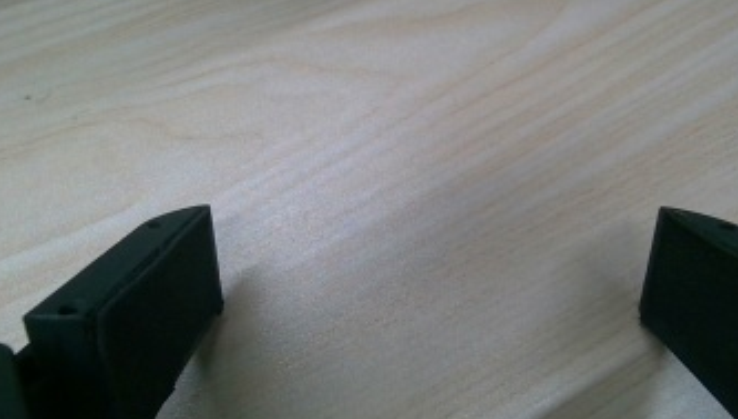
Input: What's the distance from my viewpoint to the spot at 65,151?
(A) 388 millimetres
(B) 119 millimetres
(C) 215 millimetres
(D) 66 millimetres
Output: B
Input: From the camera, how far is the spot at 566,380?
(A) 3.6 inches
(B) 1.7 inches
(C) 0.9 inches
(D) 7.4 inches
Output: A
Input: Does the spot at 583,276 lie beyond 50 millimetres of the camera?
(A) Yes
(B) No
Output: A
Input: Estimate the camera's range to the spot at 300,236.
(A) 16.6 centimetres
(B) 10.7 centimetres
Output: B
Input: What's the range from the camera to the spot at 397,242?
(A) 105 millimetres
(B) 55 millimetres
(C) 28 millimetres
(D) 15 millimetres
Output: A
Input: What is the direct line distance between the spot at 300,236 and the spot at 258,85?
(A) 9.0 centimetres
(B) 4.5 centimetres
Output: B
